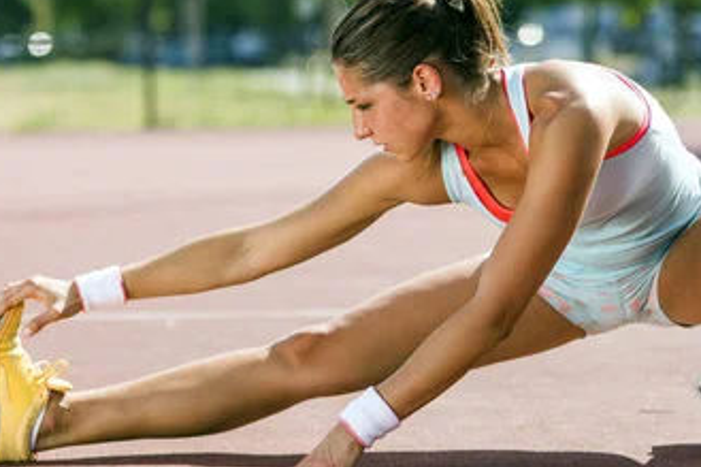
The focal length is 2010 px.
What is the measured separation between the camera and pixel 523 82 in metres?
4.31

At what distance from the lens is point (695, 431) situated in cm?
512

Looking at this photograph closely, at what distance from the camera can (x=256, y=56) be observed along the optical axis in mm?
67257

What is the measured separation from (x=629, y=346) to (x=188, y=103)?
25477 millimetres

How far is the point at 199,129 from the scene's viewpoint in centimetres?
2350

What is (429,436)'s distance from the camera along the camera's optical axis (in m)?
5.08

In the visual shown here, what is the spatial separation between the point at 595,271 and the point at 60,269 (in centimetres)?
505

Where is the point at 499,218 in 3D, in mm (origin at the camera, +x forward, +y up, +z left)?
(4537, 34, -336)

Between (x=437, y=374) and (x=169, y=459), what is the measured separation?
897mm

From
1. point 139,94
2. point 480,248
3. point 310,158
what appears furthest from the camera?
point 139,94

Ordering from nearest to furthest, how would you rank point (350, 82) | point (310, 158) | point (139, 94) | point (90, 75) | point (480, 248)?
point (350, 82) < point (480, 248) < point (310, 158) < point (139, 94) < point (90, 75)

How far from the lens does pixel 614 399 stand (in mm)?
5642

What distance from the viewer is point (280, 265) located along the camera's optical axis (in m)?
4.75

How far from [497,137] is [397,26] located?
42cm

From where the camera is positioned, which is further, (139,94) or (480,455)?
(139,94)

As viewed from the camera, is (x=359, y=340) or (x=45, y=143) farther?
(x=45, y=143)

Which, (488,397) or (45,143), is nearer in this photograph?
(488,397)

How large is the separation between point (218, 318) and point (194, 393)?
8.82 ft

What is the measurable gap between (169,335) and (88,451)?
2.21m

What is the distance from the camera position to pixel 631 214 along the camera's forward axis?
183 inches

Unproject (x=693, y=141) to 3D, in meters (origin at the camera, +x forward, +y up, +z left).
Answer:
(19.27, 0.88, -3.28)

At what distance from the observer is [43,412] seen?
15.7ft

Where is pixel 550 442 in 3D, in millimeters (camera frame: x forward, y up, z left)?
(4982, -517, -495)
